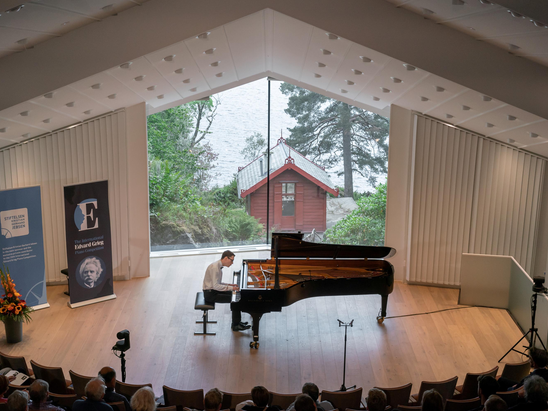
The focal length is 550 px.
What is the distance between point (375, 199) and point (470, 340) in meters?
6.99

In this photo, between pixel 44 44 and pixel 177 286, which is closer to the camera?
pixel 44 44

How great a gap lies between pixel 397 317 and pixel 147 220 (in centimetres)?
503

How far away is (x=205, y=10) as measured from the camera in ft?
22.4

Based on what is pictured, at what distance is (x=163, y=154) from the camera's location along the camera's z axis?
1473 cm

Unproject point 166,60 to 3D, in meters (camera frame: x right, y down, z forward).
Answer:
(-1.55, -2.09, 7.96)

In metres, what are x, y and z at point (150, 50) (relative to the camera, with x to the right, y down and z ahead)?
(-1.53, -1.92, 6.85)

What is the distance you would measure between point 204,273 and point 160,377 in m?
3.89

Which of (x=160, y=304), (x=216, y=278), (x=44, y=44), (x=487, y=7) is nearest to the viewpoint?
(x=487, y=7)

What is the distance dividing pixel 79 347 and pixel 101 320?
981mm

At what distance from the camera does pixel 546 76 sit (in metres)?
6.62

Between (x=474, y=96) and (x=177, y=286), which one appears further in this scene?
(x=177, y=286)

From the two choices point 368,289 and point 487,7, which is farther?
point 368,289

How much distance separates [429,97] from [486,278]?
3.18 m

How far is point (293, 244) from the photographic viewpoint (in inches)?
323

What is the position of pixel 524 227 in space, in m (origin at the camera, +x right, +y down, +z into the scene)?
(4.36, 0.38, 9.71)

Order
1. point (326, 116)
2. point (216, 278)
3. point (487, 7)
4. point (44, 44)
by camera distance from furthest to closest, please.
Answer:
1. point (326, 116)
2. point (216, 278)
3. point (44, 44)
4. point (487, 7)

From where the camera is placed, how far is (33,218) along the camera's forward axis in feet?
28.2

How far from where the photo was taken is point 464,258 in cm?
927

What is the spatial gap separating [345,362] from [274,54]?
5.44 metres

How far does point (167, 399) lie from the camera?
518 cm

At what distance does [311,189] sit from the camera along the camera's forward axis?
14.9 m

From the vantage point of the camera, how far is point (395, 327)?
28.2 feet
